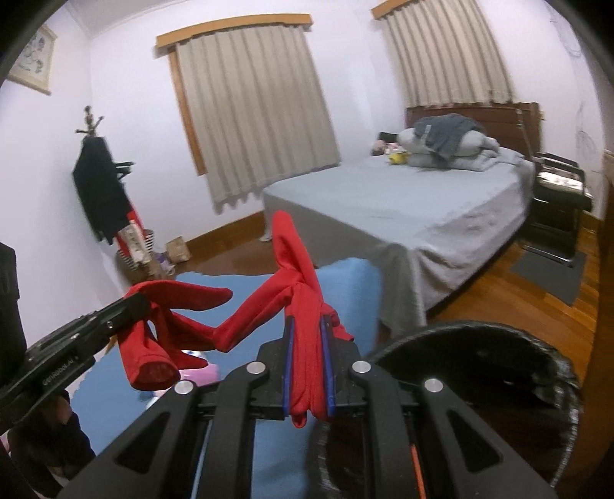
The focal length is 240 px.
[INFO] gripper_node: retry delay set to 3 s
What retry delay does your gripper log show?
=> The retry delay is set to 3 s.
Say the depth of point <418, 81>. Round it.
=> 2.0 metres
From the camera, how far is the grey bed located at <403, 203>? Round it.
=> 0.9 metres
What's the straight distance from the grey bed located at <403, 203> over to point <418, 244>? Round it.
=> 0.3 metres
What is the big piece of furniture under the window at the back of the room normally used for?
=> Sleeping on
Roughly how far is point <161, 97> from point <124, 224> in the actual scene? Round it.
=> 1.5 metres
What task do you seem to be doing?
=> Picking up or moving a red fabric item
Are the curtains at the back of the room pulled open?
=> No, they're closed
